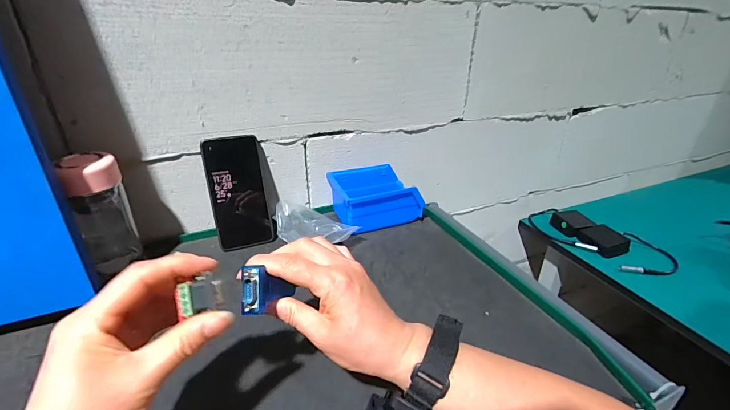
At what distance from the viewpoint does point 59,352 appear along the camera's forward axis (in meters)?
0.199

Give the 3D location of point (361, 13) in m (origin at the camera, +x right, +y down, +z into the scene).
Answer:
(-0.005, -0.280, 0.522)

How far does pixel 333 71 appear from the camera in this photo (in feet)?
1.790

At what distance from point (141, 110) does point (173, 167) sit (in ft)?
0.275

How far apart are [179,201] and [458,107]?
0.498 m

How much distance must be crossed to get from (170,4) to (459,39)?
43.3 centimetres

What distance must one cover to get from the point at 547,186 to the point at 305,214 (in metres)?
0.623

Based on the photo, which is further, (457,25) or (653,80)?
(653,80)

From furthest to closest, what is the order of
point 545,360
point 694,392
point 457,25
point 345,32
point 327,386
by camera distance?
1. point 694,392
2. point 457,25
3. point 345,32
4. point 545,360
5. point 327,386

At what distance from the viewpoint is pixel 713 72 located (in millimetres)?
1061

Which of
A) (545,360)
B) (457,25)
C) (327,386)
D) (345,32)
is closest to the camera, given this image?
(327,386)

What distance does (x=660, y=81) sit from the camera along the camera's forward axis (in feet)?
3.022

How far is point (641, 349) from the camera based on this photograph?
1.254m

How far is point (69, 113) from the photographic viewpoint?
44.5 cm

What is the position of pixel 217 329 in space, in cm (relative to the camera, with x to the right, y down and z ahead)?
(-9.4, 7.9, 23.4)

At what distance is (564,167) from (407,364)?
31.12 inches

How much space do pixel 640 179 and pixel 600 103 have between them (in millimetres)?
376

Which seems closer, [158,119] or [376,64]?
[158,119]

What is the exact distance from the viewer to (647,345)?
4.029 ft

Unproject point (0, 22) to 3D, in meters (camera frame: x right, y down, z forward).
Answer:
(-0.378, -0.190, 0.380)

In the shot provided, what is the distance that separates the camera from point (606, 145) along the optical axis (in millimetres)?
907

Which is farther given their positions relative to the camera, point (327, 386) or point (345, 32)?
point (345, 32)

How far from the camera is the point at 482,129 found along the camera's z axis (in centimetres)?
72.3
